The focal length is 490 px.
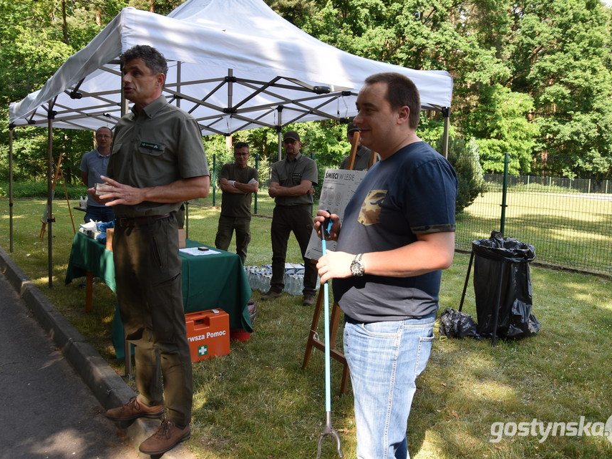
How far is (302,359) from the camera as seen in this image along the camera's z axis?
4527 mm

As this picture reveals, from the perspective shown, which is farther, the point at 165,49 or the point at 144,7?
the point at 144,7

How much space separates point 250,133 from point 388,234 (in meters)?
31.2

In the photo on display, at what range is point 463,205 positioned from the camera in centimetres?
1575

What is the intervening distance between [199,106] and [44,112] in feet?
9.15

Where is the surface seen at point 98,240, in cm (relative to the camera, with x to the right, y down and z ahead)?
(-226, 12, 537)

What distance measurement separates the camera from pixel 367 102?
70.0 inches

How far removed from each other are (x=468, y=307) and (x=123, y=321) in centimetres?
459

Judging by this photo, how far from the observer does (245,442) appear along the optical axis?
312 centimetres

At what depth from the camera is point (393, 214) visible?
174 cm

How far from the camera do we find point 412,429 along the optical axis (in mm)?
3307

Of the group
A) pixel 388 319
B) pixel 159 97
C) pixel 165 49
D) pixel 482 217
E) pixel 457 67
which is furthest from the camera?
pixel 457 67

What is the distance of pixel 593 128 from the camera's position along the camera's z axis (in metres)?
37.6

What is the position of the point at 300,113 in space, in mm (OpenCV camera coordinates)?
(-105, -2151, 9149)

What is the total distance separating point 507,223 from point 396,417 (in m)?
14.3

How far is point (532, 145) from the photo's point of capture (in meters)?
36.2

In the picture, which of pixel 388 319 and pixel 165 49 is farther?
pixel 165 49

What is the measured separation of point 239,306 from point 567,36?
4152 centimetres

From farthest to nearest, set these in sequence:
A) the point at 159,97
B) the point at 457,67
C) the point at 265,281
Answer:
1. the point at 457,67
2. the point at 265,281
3. the point at 159,97

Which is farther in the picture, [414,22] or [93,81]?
[414,22]

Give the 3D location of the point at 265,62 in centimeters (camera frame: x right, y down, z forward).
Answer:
(-35, -144, 425)

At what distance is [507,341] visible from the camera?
5.06 metres

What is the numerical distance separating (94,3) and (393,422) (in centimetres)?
2625
